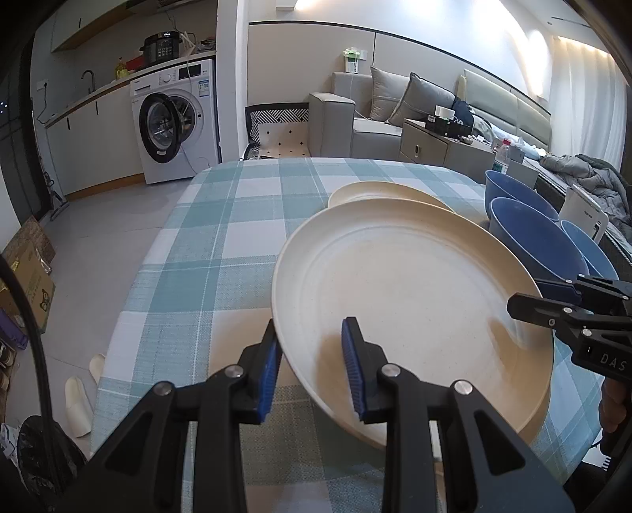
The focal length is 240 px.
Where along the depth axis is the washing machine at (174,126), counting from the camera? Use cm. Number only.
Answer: 103.4
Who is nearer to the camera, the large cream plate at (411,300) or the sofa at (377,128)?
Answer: large cream plate
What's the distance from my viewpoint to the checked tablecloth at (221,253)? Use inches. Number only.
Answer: 10.5
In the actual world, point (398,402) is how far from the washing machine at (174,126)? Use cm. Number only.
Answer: 149.5
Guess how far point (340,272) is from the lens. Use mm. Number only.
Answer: 162
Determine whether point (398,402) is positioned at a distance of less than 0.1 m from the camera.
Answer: yes
